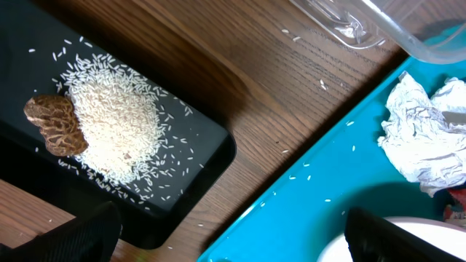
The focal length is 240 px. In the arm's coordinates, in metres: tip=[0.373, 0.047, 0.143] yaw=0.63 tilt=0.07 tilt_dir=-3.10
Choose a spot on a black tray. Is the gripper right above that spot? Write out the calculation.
Black tray: pixel (31, 30)
Going straight down, the gripper lands at: (242, 104)
Error right in the picture: about -0.194 m
Error up in the picture: about 0.066 m
Picture right, in the arm's axes = (cos(yaw), sin(yaw)) = (cos(0.63), sin(0.63)) = (0.808, 0.589)
Picture up, in the arm's axes = (-sin(yaw), cos(yaw)) = (-0.589, 0.808)
Move = error right * picture right + error up * picture up = -0.194 * (0.808, 0.589) + 0.066 * (-0.589, 0.808) = (-0.196, -0.061) m
Goal = tip + move = (0.373, 0.047) + (-0.196, -0.061) = (0.177, -0.014) m
Distance to move = sqrt((-0.196)^2 + (-0.061)^2) = 0.205 m
Lined up (within 0.02 m)? 0.205 >= 0.02, so no
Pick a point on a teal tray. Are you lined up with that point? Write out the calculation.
Teal tray: pixel (287, 226)
Going straight down, the gripper lands at: (242, 104)
Error right in the picture: about 0.060 m
Error up in the picture: about -0.154 m
Picture right, in the arm's axes = (cos(yaw), sin(yaw)) = (cos(0.63), sin(0.63)) = (0.808, 0.589)
Picture up, in the arm's axes = (-sin(yaw), cos(yaw)) = (-0.589, 0.808)
Move = error right * picture right + error up * picture up = 0.060 * (0.808, 0.589) + (-0.154) * (-0.589, 0.808) = (0.139, -0.089) m
Goal = tip + move = (0.373, 0.047) + (0.139, -0.089) = (0.512, -0.042) m
Distance to move = sqrt(0.139^2 + (-0.089)^2) = 0.165 m
Lined up (within 0.02 m)? 0.165 >= 0.02, so no
